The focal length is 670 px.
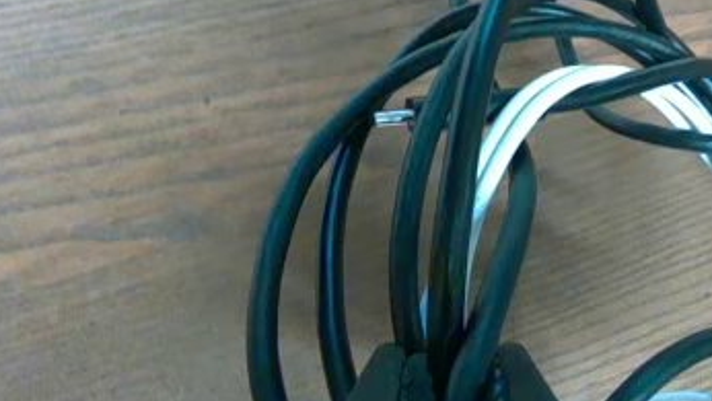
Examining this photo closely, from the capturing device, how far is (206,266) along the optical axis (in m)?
0.260

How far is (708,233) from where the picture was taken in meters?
0.251

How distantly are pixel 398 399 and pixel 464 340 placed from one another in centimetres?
2.1

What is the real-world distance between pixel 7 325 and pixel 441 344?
21.0 cm

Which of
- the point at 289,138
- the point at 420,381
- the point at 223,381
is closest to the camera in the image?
the point at 420,381

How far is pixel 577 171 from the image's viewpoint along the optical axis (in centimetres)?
26.2

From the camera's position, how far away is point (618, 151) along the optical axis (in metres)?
0.264

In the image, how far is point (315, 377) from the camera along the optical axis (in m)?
0.244

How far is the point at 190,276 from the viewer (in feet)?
0.850

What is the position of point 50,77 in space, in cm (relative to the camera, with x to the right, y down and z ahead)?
(-12.2, -5.1, 28.8)

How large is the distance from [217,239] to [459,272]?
17.8 cm

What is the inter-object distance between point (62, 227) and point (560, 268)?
188 mm

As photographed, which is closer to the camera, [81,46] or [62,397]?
[62,397]

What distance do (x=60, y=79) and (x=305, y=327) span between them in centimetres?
14.4

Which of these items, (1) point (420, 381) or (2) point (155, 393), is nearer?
(1) point (420, 381)

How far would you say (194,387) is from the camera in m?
0.247

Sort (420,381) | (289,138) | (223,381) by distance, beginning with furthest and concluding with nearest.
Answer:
1. (289,138)
2. (223,381)
3. (420,381)

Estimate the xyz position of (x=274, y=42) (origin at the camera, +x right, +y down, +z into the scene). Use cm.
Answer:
(-3.3, -6.8, 28.8)

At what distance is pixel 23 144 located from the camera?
0.916 ft

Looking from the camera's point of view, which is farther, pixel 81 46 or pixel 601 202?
pixel 81 46

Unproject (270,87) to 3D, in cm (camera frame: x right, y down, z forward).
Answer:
(-3.4, -4.7, 28.2)

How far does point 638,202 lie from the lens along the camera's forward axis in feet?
0.842

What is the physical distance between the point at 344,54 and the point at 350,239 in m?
0.081
